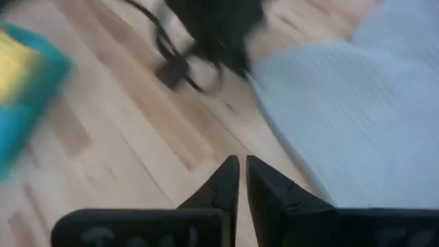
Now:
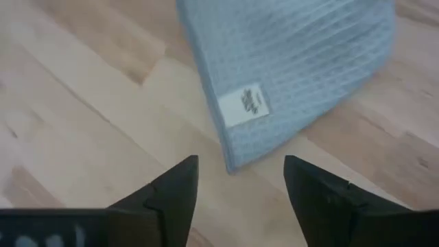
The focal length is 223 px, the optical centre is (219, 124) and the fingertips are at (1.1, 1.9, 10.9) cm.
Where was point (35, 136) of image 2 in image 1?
[106, 186]
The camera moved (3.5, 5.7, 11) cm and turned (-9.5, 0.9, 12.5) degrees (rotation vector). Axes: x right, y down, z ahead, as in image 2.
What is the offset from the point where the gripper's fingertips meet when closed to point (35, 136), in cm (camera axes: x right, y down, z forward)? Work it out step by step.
Same point in image 1: (106, 186)
Lens distortion: small
With the camera's turn undone = (106, 186) rotated by (9.5, -0.9, -12.5) degrees = (118, 170)
Parallax in x = 118 − 35 = 83 px
Pixels from centre = 118 − 219 = -101 px
Depth = (focal length × move right − pixels from centre × move ahead) ÷ parallax = (223 × 3.5 − (-101) × 11) ÷ 83 = (780.5 − (-1111)) ÷ 83 = 1891.5 ÷ 83 = 22.8 cm
Right of the camera ≈ -19.1 cm
Down from the camera ≈ 1.3 cm
Offset = (right, down, depth) − fingertips = (-19.1, 1.3, 22.8) − (1.1, 1.9, 10.9) = (-20.2, -0.6, 11.9) cm
Between the fingers? no
